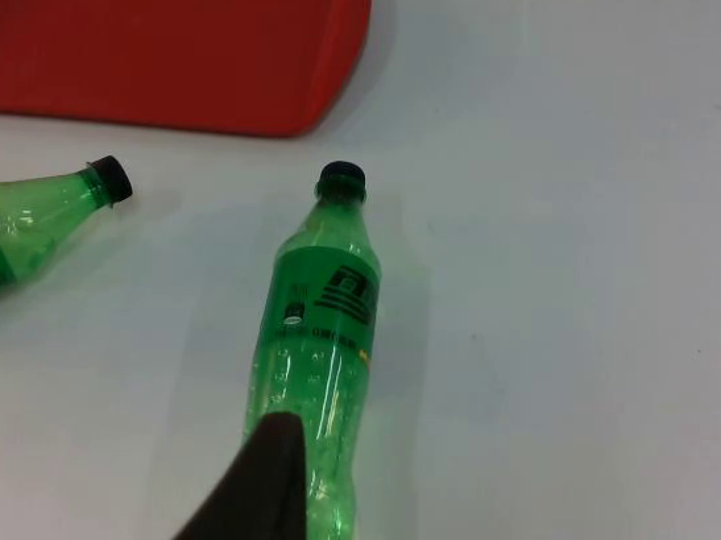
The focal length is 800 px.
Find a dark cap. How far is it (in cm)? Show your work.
Pixel: (114, 178)
Endpoints: (102, 159), (123, 199)
Apparent size = sqrt((123 - 102)**2 + (199 - 159)**2) = 45 px
True size ~ 2.8 cm
Distance = focal length * true size / apparent size = 800 * 2.8 / 45 = 49.8 cm
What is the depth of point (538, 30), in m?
0.65
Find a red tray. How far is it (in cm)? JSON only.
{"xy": [96, 20], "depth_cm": 65.9}
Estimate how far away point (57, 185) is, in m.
0.48
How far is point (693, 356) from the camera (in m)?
0.45
